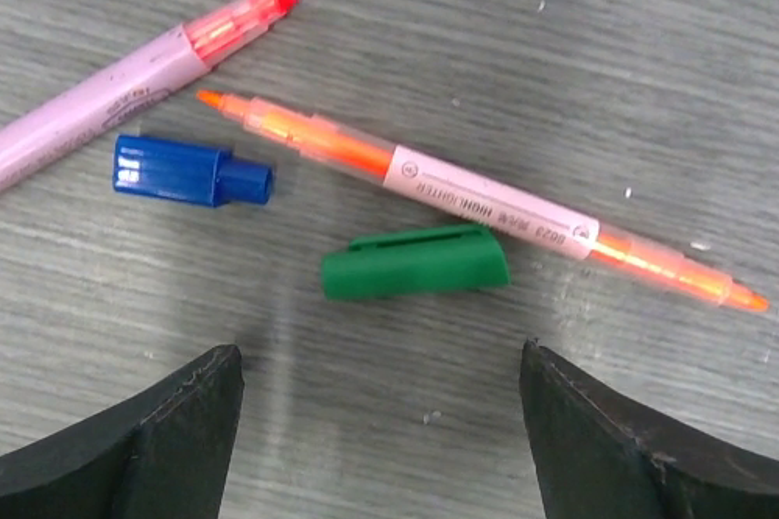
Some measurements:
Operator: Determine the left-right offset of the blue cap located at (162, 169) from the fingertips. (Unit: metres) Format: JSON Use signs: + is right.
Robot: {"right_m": -0.046}
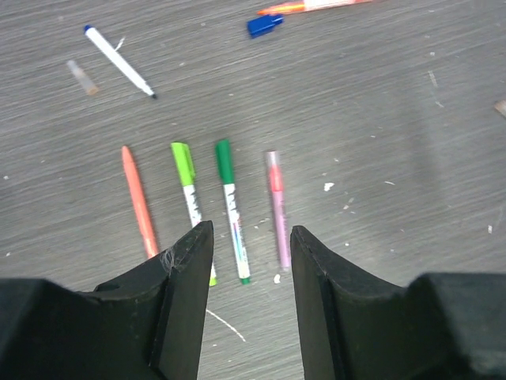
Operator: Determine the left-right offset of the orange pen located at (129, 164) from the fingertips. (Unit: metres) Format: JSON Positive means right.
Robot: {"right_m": -0.113}
